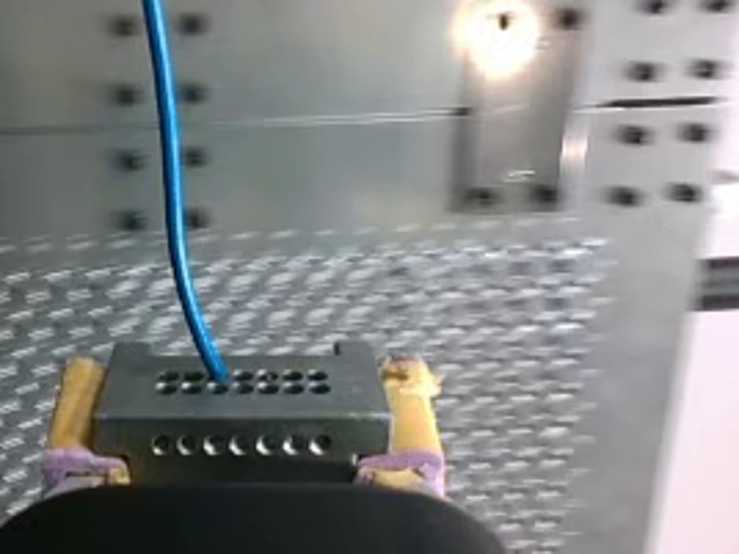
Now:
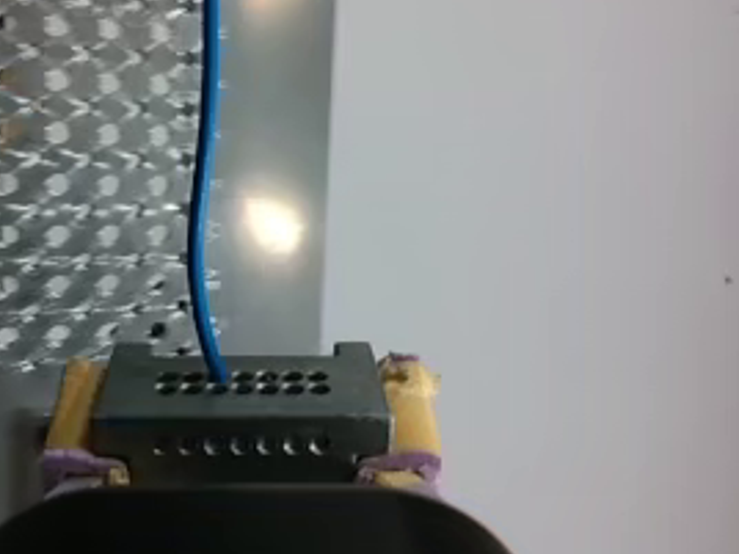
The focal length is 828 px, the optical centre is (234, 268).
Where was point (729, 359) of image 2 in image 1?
out of view
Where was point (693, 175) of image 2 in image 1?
out of view
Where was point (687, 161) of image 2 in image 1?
out of view
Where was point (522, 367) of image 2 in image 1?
out of view
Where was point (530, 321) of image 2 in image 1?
out of view
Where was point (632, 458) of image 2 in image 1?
out of view
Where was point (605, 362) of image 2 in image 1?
out of view
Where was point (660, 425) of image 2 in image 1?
out of view
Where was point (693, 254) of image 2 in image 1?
out of view
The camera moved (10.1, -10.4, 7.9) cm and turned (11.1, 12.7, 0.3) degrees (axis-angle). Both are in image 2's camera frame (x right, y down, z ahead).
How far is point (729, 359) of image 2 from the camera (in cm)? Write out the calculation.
Same point in image 1: out of view, so can't triangulate
Estimated depth ≈ 44.6 cm
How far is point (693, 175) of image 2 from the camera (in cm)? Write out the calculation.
Same point in image 1: out of view, so can't triangulate
Estimated depth ≈ 42.3 cm
